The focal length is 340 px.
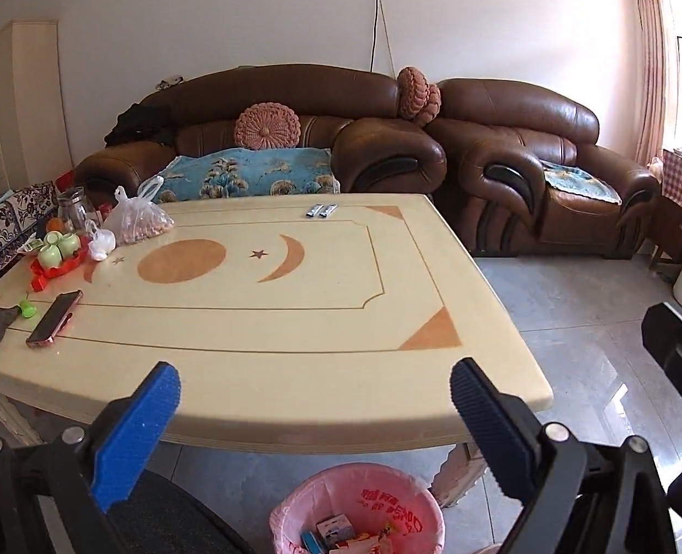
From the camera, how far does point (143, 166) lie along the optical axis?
4.742 ft

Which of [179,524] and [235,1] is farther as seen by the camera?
[235,1]

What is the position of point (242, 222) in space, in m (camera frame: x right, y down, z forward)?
(-0.256, -0.143, 0.845)

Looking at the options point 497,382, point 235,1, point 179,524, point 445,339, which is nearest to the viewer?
point 179,524

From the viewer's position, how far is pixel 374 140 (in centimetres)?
131.4

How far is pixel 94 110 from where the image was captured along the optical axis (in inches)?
73.52

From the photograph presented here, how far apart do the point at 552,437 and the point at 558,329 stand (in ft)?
4.503

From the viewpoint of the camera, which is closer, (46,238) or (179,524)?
(179,524)

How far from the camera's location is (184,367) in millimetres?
428

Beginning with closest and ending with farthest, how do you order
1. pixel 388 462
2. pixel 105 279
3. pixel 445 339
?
pixel 445 339, pixel 105 279, pixel 388 462

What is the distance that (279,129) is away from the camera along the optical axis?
1.660 m

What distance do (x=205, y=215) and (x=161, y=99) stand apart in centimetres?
144.4

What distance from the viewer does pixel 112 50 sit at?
1.627 metres

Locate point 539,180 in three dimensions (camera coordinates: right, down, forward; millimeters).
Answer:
(965, -454, 1374)

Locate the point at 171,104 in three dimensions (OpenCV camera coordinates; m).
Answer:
(-1.038, -1.078, 1.699)

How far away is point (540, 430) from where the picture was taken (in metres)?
0.077

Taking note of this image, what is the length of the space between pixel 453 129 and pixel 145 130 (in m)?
1.715

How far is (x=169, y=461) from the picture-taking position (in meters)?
0.712

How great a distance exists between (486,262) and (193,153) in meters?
1.720

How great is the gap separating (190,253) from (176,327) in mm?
258

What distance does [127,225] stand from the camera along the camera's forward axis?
0.746 meters

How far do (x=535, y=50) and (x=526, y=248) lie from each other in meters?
1.530

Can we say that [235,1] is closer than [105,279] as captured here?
No
